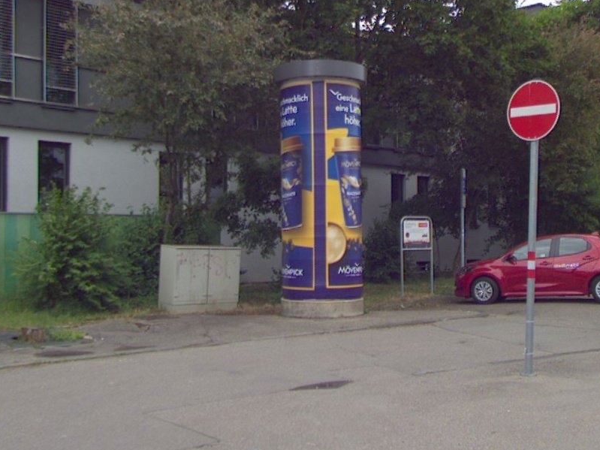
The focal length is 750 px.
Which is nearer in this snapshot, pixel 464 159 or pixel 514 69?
pixel 514 69

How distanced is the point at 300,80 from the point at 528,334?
17.6 ft

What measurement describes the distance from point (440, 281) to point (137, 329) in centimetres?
1168

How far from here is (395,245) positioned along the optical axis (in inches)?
829

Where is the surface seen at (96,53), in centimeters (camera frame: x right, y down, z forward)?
(-354, -287, 1310)

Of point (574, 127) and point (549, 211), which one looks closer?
point (574, 127)

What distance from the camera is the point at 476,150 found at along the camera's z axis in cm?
2214

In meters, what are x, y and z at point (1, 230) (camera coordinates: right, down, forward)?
(-5.56, 0.09, 14.05)

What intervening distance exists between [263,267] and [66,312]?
9863 mm

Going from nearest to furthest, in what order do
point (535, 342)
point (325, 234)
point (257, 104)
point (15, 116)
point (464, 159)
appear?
point (535, 342) < point (325, 234) < point (257, 104) < point (15, 116) < point (464, 159)

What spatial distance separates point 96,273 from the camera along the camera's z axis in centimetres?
1266

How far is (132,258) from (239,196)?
11.2ft

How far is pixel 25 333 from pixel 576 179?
17.3 meters

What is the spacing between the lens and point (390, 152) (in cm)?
2587

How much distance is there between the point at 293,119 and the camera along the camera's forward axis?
12.6 meters

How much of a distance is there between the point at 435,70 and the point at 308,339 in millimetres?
10637

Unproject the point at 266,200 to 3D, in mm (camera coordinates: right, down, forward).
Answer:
(-791, -569, 17607)

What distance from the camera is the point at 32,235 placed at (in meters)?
14.4

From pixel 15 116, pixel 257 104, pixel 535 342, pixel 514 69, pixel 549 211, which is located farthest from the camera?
pixel 549 211

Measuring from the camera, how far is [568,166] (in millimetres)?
19882

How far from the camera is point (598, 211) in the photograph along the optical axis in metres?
24.2

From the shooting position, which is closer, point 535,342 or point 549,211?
point 535,342

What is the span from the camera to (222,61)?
12685 mm
